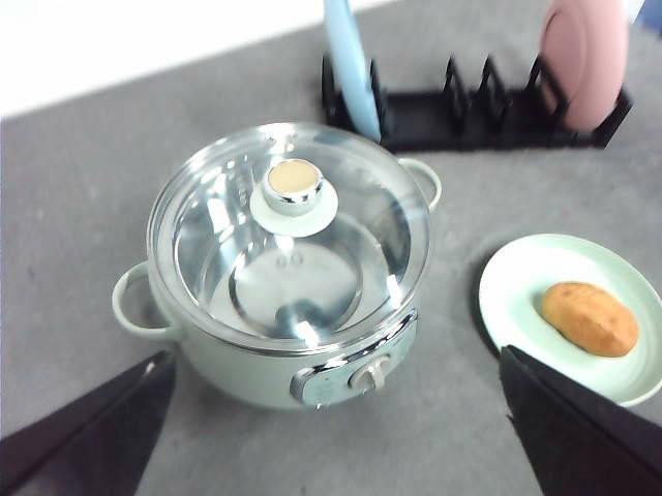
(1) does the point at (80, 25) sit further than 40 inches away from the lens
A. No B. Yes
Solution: A. No
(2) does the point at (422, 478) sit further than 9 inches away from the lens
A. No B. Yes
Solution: B. Yes
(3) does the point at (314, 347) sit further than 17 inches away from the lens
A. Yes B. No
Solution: B. No
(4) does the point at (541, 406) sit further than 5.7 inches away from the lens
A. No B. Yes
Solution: A. No
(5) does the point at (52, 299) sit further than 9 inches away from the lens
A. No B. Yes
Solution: B. Yes
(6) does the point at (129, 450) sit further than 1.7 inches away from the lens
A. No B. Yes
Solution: B. Yes
